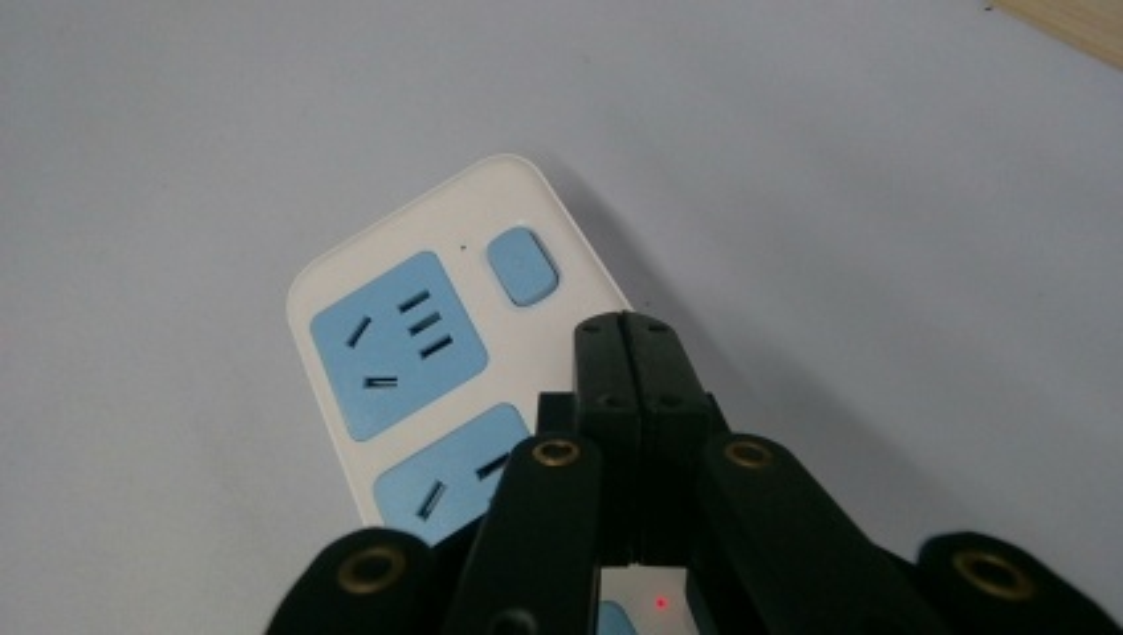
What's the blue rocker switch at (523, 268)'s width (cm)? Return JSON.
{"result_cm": 1.2}
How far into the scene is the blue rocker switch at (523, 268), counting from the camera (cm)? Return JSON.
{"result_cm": 12.6}
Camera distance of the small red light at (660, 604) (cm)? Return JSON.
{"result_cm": 8.0}
